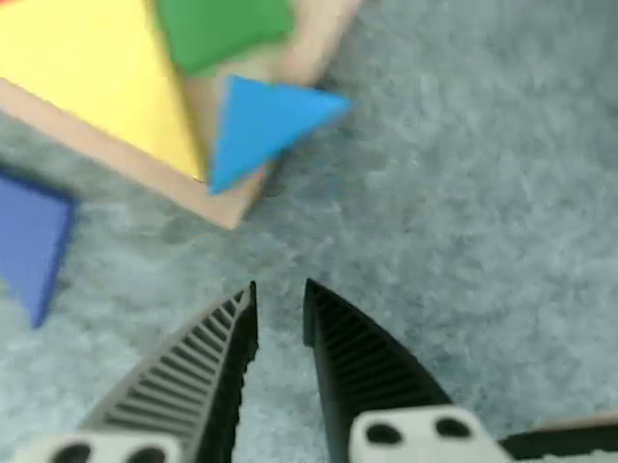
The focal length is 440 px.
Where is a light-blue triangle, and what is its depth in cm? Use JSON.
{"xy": [265, 118], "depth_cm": 11.9}
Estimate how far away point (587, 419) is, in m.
0.142
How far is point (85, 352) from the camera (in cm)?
15.8
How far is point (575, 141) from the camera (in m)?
0.125
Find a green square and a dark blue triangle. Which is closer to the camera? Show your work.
Green square: at (207, 31), depth ≈ 12.1 cm
Dark blue triangle: at (35, 214), depth ≈ 14.2 cm
Compare the depths: 12.1 < 14.2
Closer: green square
